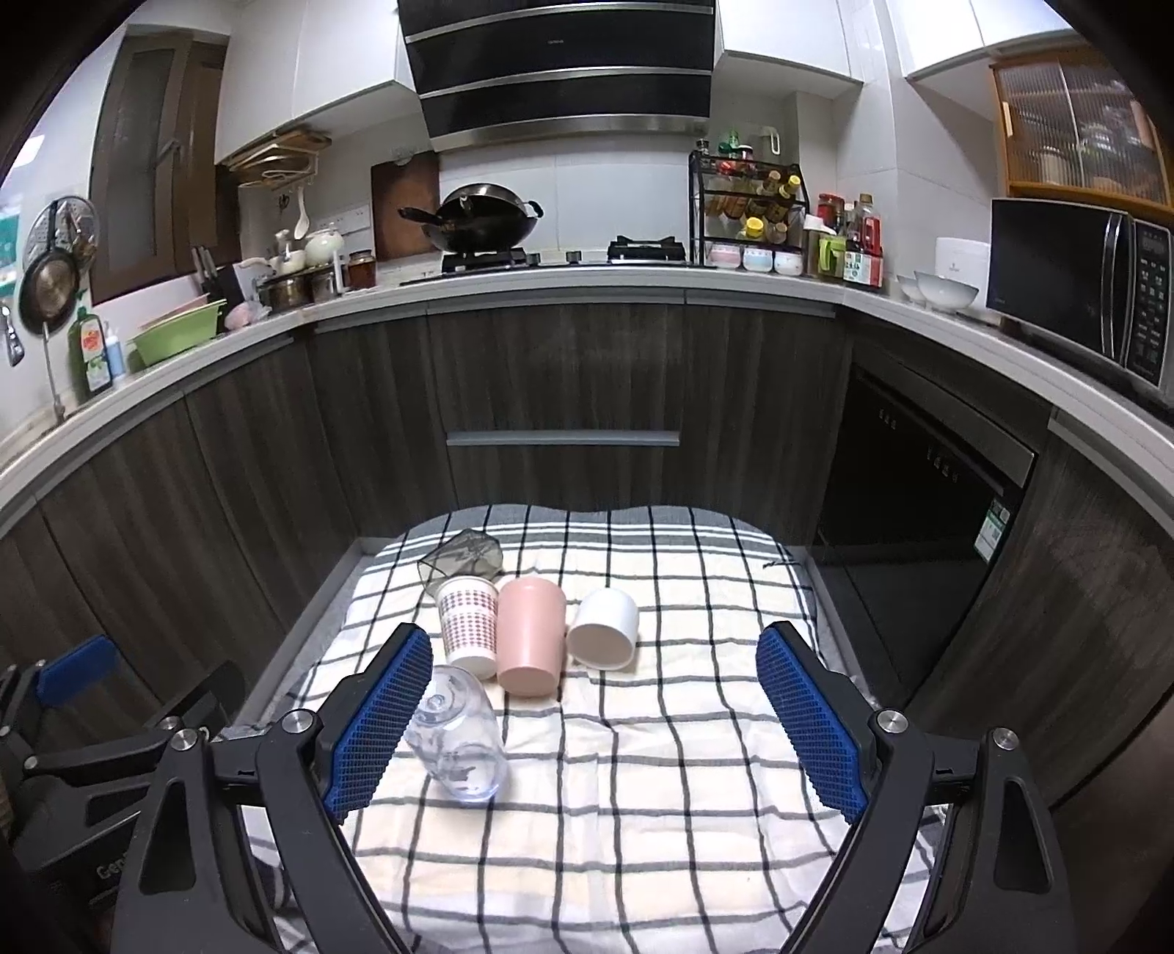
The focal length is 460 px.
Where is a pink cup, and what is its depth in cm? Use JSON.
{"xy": [532, 607], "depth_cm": 43.7}
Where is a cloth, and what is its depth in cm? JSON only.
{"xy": [658, 816], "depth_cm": 30.3}
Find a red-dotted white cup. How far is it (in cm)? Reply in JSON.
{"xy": [467, 601], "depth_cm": 44.5}
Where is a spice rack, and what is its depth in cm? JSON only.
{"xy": [711, 173], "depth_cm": 102.8}
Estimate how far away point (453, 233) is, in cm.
101.0
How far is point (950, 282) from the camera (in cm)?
58.8
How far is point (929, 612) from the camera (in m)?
0.611
